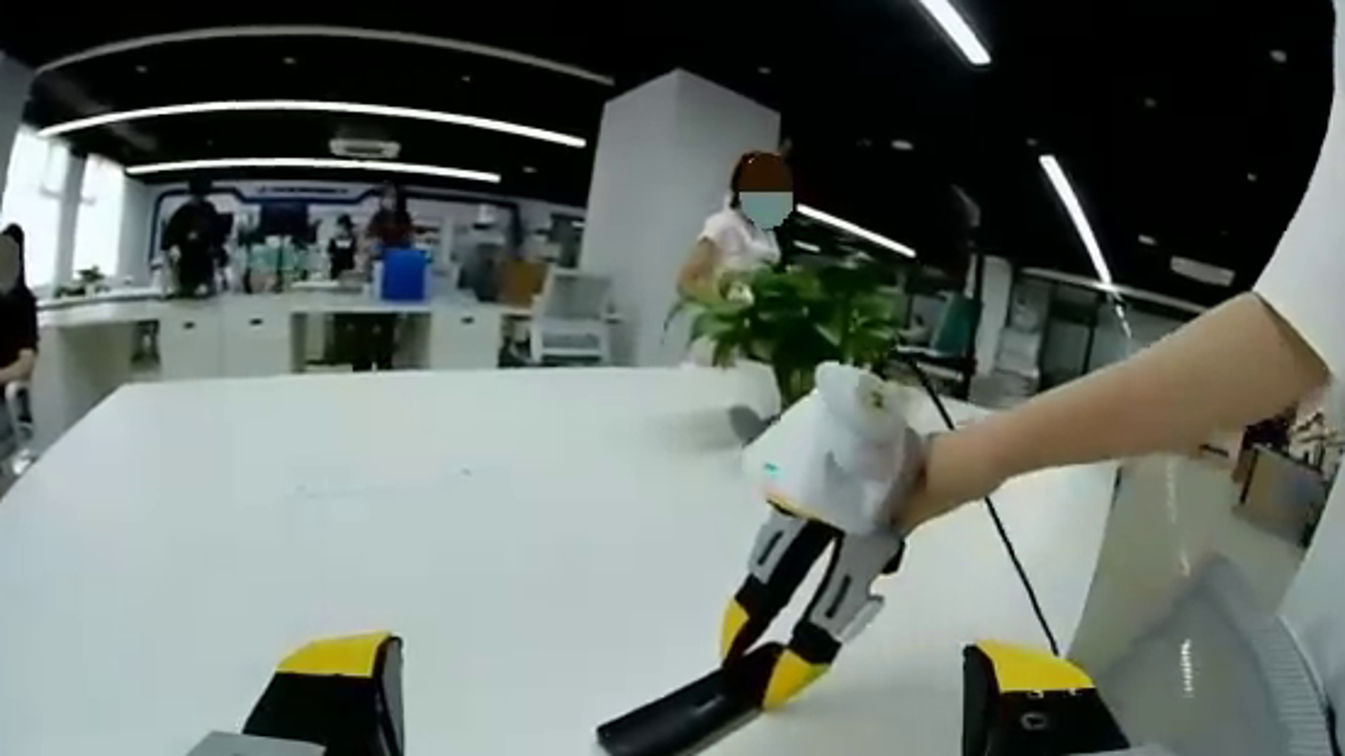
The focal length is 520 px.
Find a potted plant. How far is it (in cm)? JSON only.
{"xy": [796, 317], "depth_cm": 76.4}
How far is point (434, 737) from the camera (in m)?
0.211
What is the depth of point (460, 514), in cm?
47.2
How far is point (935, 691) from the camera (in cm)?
29.4
